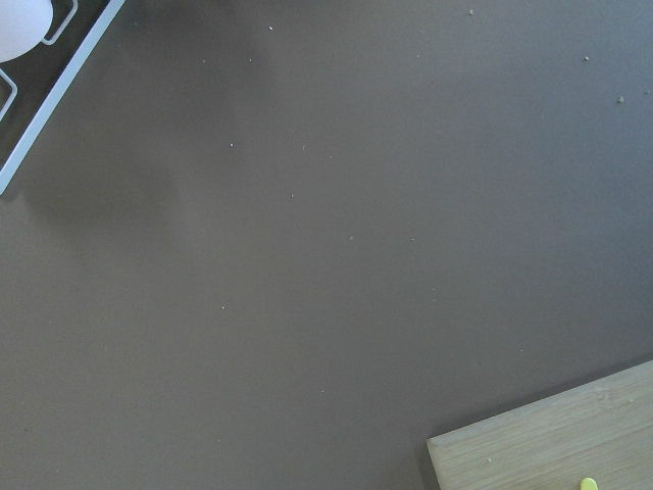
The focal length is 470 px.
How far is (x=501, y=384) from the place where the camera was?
379mm

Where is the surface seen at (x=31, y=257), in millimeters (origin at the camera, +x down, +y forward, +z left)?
(8, 365, 228)

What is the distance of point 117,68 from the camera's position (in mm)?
393

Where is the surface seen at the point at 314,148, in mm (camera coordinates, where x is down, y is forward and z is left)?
(-83, 395, 10)

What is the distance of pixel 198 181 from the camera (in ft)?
1.259

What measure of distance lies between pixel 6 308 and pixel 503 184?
408 millimetres

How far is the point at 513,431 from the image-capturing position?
0.359 m

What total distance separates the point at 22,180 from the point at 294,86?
0.230 meters

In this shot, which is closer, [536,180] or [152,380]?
[152,380]

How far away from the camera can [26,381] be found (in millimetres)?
352

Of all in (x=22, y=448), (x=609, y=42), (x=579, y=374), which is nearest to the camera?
(x=22, y=448)

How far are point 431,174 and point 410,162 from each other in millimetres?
20

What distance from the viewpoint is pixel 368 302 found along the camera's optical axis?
1.247ft

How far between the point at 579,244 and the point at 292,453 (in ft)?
0.953

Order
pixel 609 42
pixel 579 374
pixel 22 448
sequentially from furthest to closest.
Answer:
pixel 609 42
pixel 579 374
pixel 22 448

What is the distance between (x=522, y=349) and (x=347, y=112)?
0.243 metres

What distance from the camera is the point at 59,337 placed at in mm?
358

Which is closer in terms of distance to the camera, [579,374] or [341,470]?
[341,470]

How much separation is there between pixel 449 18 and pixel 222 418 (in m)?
0.387

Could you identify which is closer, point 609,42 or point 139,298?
point 139,298

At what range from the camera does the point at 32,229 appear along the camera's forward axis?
36.8cm

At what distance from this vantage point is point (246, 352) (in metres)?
0.367

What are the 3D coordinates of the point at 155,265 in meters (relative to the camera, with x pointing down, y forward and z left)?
(0.014, 0.371, 0.134)
